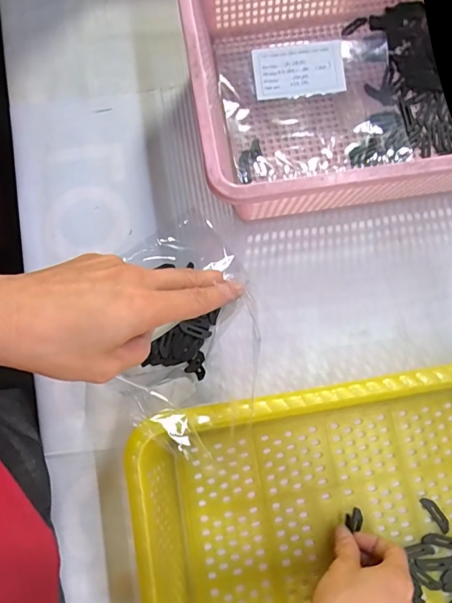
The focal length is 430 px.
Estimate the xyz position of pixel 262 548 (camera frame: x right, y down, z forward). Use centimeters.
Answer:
(3.5, 23.4, 40.3)

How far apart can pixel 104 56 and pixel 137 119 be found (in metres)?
0.099

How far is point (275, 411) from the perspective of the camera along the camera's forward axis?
34.5cm

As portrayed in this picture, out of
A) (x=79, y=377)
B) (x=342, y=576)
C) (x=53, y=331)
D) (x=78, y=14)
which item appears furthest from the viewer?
(x=78, y=14)

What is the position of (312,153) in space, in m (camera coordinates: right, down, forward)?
(0.100, -0.171, 0.491)

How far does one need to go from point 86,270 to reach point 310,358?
277 mm

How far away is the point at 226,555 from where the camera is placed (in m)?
0.401

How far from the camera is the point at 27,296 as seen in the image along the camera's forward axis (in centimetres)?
21.1

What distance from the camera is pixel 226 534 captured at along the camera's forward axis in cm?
40.4

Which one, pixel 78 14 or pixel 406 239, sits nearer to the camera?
pixel 406 239

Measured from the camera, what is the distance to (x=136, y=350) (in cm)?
25.9

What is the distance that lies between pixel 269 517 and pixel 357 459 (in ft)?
0.337

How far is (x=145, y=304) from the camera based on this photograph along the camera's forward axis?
9.09 inches

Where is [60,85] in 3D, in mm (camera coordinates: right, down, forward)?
(-198, -256, 506)

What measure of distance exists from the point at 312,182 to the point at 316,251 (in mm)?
135

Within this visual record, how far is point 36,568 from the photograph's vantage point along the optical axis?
0.317m

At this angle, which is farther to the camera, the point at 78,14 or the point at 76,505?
the point at 78,14

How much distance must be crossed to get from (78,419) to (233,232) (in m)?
0.254

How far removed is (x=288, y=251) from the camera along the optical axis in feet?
1.540

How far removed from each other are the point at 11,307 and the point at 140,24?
488 mm

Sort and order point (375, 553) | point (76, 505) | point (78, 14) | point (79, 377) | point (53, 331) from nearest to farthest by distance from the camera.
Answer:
point (53, 331) < point (79, 377) < point (375, 553) < point (76, 505) < point (78, 14)

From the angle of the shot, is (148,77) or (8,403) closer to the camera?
(8,403)

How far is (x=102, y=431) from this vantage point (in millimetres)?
423
